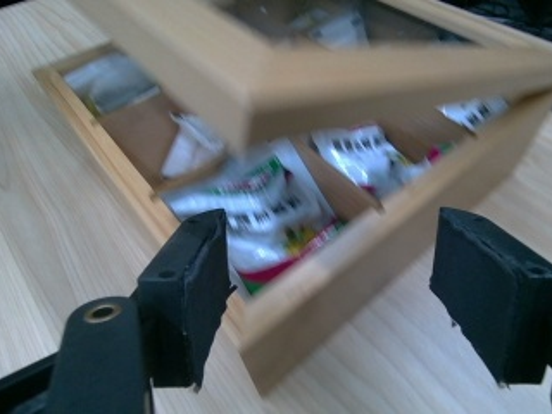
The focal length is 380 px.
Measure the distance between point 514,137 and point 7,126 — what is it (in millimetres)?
385

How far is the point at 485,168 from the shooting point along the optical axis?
0.201 meters

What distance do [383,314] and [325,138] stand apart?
3.98 inches

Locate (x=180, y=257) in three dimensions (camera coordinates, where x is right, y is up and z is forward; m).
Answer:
(-0.019, -0.010, 0.077)

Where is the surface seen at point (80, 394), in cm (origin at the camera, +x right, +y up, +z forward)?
(-2.6, -2.5, 5.0)

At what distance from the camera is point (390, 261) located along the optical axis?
18.3 centimetres

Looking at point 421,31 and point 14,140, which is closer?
point 421,31

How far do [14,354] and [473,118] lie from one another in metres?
0.288

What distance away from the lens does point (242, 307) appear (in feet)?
0.438

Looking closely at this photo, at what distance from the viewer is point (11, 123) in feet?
1.098

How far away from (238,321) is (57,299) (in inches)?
5.87

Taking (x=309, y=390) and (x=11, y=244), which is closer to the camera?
(x=309, y=390)

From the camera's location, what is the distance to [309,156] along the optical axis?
0.179 meters

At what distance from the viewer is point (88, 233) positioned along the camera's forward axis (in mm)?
254

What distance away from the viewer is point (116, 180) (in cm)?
17.8

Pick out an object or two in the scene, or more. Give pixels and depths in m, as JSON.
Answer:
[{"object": "sachets", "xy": [276, 216], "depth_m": 0.169}]

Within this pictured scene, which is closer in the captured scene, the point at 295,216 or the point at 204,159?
the point at 295,216

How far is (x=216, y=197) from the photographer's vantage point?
16.9cm
